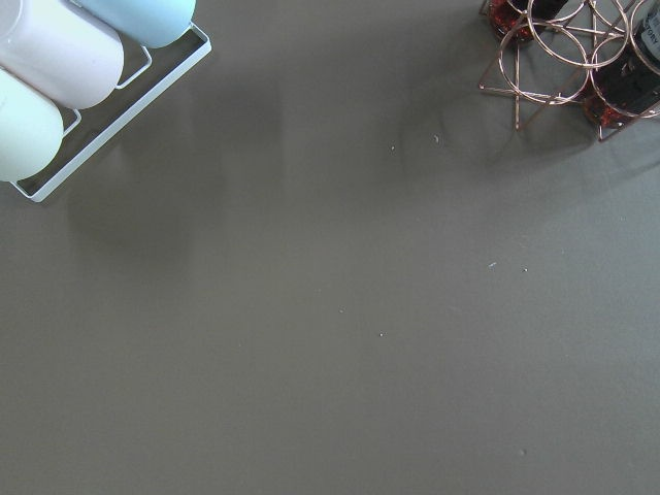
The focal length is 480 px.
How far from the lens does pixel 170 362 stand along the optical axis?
42.1 cm

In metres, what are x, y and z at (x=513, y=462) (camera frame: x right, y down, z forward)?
(0.161, 0.187, 0.423)

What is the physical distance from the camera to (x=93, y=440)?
40.3cm

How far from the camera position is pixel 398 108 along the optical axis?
0.488 metres

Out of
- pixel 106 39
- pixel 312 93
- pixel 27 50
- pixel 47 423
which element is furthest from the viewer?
pixel 312 93

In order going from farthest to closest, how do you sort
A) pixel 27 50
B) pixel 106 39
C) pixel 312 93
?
pixel 312 93 > pixel 106 39 > pixel 27 50

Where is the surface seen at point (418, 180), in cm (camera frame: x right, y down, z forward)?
(8.6, -6.8, 47.3)

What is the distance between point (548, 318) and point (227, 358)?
300mm

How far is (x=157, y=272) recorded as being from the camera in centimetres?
43.7

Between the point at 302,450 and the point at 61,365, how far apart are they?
0.221m

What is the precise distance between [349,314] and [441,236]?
0.117m

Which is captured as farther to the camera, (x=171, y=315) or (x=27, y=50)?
(x=171, y=315)

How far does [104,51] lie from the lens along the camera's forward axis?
36.1cm

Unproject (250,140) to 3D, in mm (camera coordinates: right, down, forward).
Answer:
(-79, -107, 470)

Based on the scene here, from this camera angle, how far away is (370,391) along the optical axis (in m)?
0.427

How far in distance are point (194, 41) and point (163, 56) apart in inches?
1.35

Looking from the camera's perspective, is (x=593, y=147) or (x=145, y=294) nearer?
(x=145, y=294)

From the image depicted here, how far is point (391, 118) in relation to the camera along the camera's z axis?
1.593 ft

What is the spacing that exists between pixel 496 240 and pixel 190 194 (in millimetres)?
297

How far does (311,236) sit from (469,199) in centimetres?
16.0

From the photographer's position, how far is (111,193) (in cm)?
45.0

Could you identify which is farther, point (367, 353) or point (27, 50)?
point (367, 353)

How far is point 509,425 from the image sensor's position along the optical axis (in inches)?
16.90
